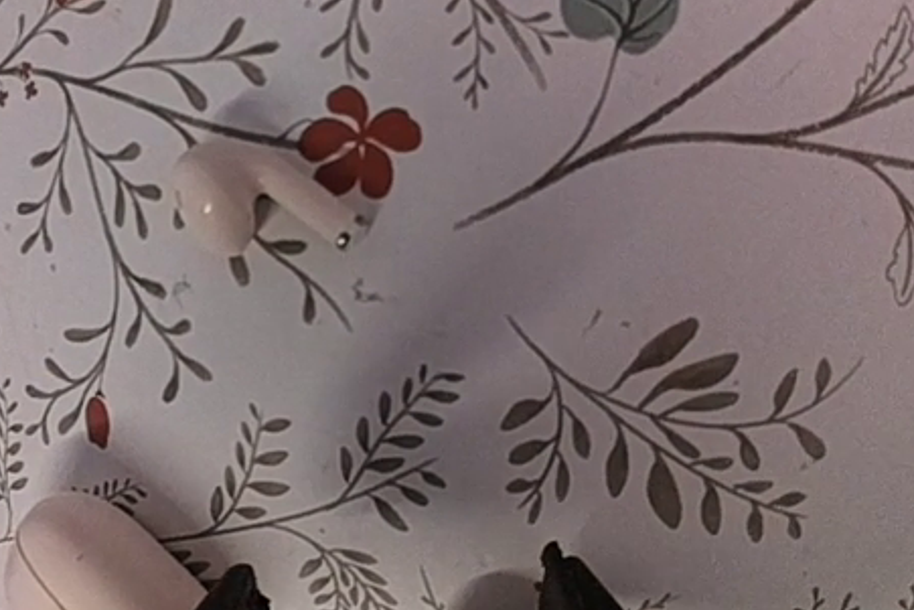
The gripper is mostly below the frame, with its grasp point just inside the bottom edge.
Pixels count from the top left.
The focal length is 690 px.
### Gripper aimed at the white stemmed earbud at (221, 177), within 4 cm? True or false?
False

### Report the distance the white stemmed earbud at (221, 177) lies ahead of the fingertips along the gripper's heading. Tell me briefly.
Looks like 3.4 cm.

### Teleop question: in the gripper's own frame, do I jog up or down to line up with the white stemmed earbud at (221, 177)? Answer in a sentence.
Go up.

